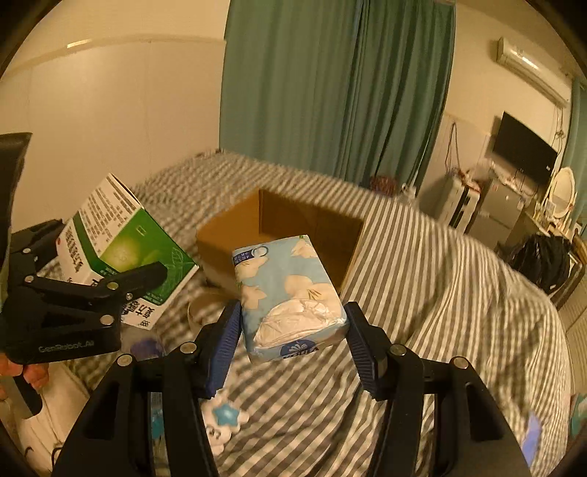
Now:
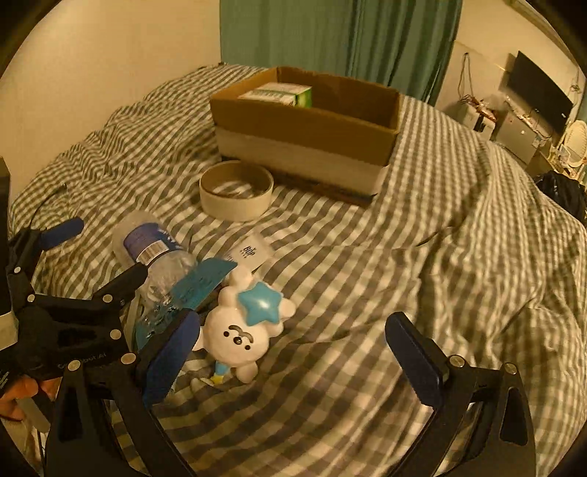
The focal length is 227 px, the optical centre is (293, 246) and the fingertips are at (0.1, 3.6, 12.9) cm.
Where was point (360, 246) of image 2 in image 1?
[307, 370]
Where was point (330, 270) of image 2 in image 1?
[278, 391]
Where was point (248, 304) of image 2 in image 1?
[219, 415]
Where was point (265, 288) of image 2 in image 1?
[228, 407]
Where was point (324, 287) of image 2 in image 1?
[272, 404]
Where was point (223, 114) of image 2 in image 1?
[206, 252]
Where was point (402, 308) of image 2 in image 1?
[328, 420]
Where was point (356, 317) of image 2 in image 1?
[291, 424]
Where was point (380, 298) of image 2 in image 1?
[312, 413]
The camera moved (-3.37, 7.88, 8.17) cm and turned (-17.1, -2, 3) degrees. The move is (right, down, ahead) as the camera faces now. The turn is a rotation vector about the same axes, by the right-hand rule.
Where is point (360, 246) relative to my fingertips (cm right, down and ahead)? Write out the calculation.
Same point in image 1: (307, 370)
Lens distortion: too large to triangulate
Depth ≈ 23.5 cm
Right of the camera ≈ 7.2 cm
Down from the camera ≈ 0.0 cm
From the fingertips = (right, down, depth) - fingertips = (7.2, 0.0, 23.5) - (0.1, 3.6, 12.9) = (7.1, -3.6, 10.6) cm
Would the fingertips close on that exact spot? no
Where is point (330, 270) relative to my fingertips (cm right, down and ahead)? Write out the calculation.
Same point in image 1: (278, 391)
Lens distortion: too large to triangulate
Depth ≈ 18.8 cm
Right of the camera = (x - centre x) * depth / focal length = (330 - 293) * 18.8 / 227 = 3.1 cm
Down from the camera = (y - centre y) * depth / focal length = (270 - 246) * 18.8 / 227 = 2.0 cm
From the fingertips = (right, down, depth) - fingertips = (3.1, 2.0, 18.8) - (0.1, 3.6, 12.9) = (3.0, -1.6, 5.9) cm
Would the fingertips close on that exact spot? no
